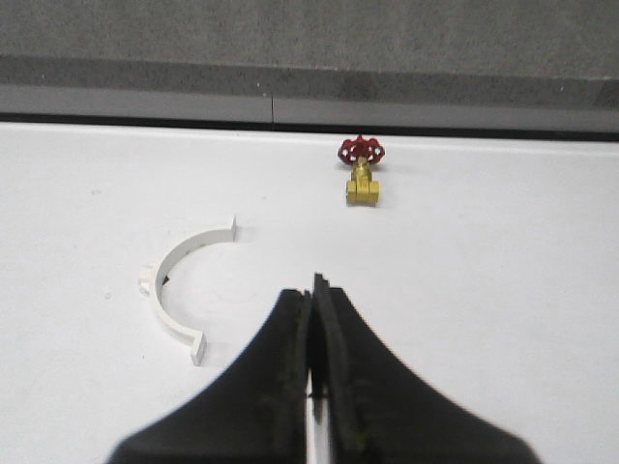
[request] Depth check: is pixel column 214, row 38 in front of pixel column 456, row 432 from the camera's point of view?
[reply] No.
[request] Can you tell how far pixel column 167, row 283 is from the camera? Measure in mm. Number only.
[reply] 445
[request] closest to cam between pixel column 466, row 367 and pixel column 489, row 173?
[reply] pixel column 466, row 367
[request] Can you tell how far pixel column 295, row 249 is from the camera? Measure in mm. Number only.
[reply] 473
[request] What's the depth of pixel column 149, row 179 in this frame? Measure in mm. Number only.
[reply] 536
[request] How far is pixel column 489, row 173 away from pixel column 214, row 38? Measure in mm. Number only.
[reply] 358
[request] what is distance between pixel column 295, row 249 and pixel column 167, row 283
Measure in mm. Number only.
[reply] 125
